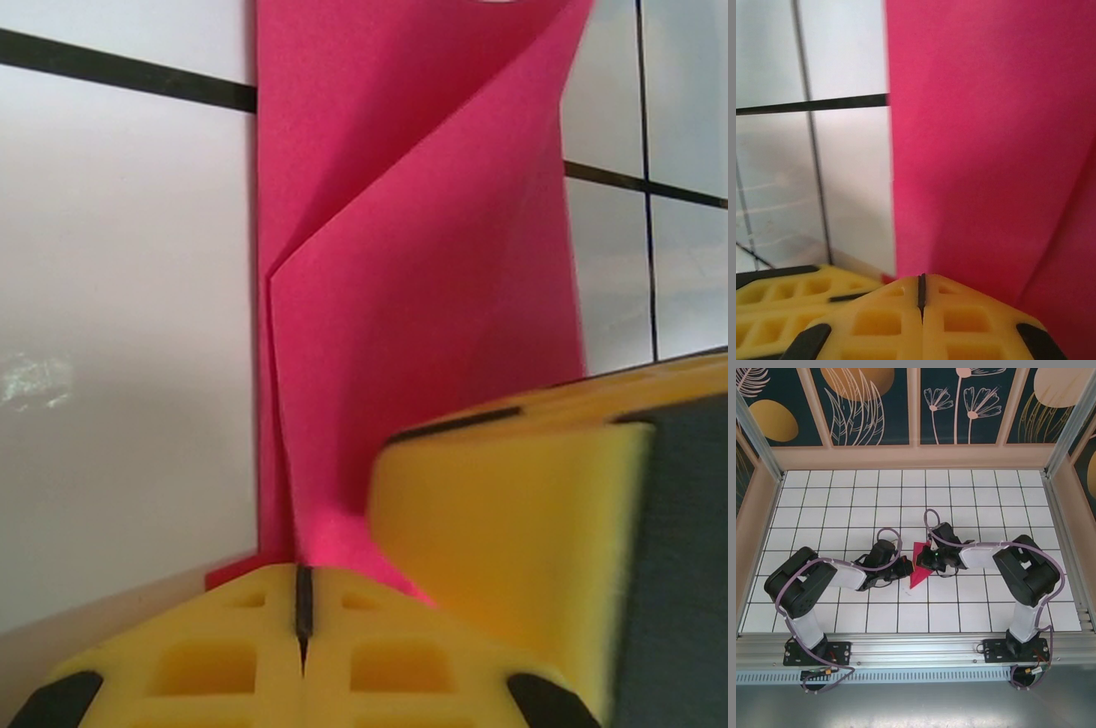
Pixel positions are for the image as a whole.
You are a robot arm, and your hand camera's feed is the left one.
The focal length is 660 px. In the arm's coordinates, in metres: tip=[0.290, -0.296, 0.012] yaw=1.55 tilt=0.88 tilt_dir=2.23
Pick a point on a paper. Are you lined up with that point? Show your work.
Paper: at (416, 240)
Spot straight below the gripper: (279, 590)
Gap right in the image ≈ 0.029 m
Gap up in the image ≈ 0.058 m
Image right, in the arm's axes = (cos(yaw), sin(yaw)) = (cos(1.55), sin(1.55)) = (0.021, 1.000)
Image up, in the arm's axes = (-sin(yaw), cos(yaw)) = (-1.000, 0.021)
Move = gap right · image right + gap up · image up = 0.029 · (0.021, 1.000) + 0.058 · (-1.000, 0.021) = (-0.057, 0.030) m
New position = tip + move = (0.290, -0.296) + (-0.057, 0.030) = (0.233, -0.266) m
Distance to move = √((-0.057)² + 0.030²) = 0.064 m
Lined up (within 0.02 m)? 0.064 ≥ 0.02, so no
